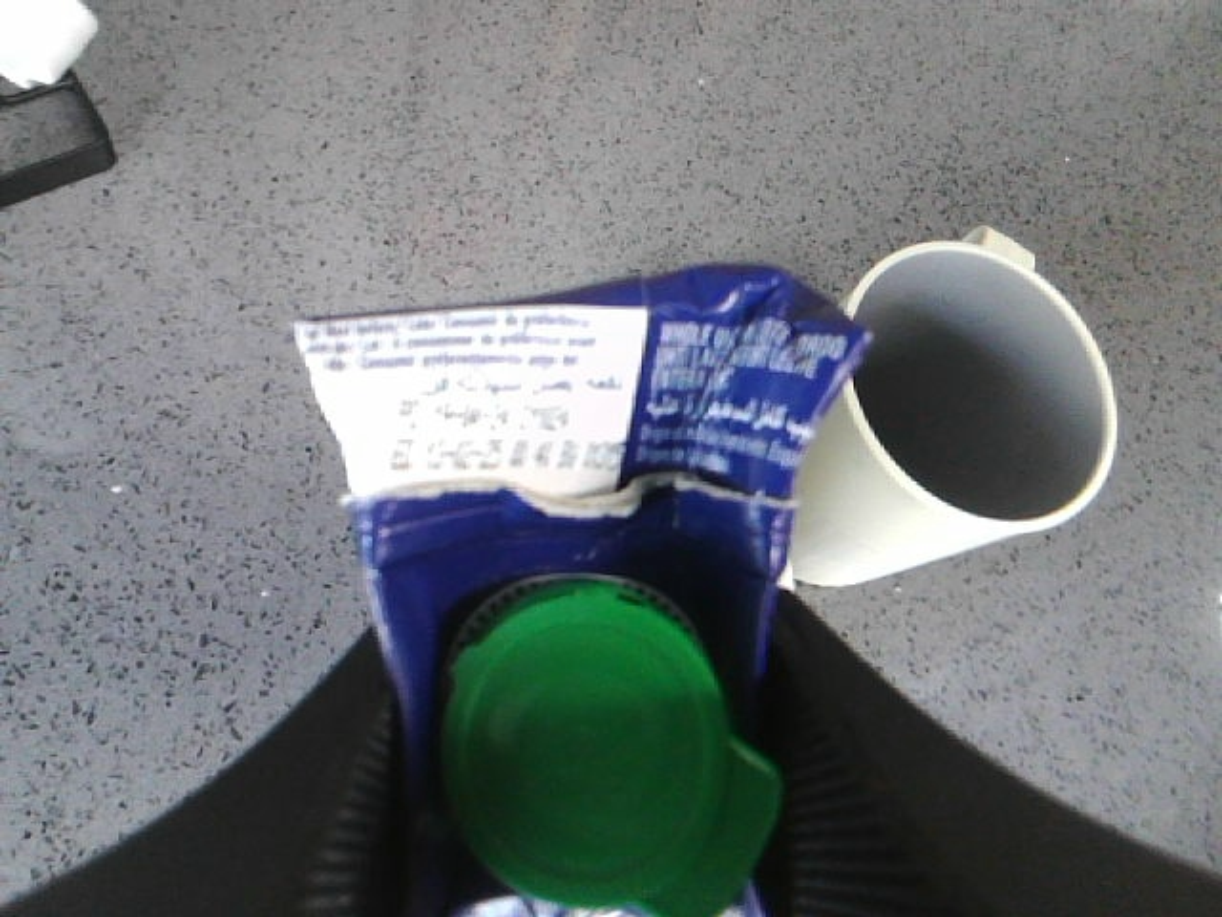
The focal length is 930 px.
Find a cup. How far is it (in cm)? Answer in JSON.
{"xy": [986, 386], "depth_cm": 29.4}
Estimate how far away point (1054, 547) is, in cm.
35.9
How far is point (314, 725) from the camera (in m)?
0.09
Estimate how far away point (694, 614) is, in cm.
10.2
